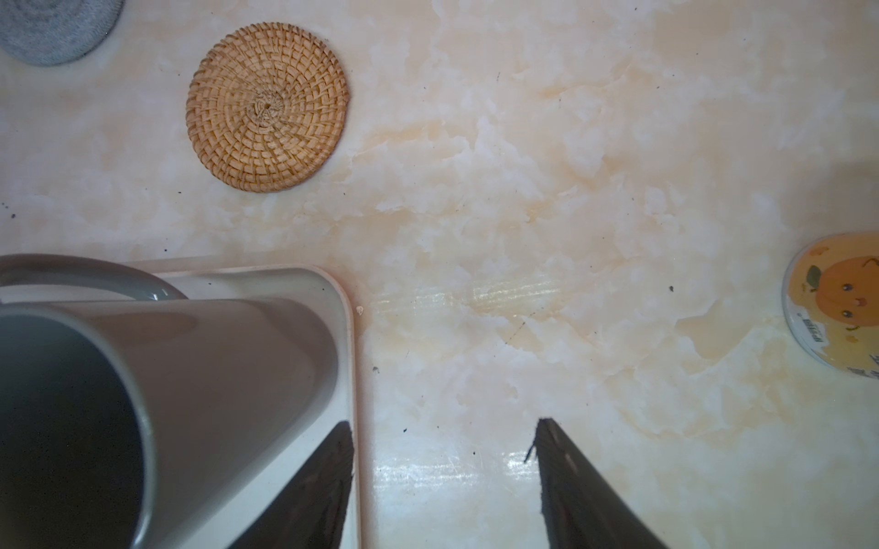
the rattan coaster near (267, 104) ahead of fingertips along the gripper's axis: 164 mm.
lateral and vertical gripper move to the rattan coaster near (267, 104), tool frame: Left 113 mm, up 83 mm.
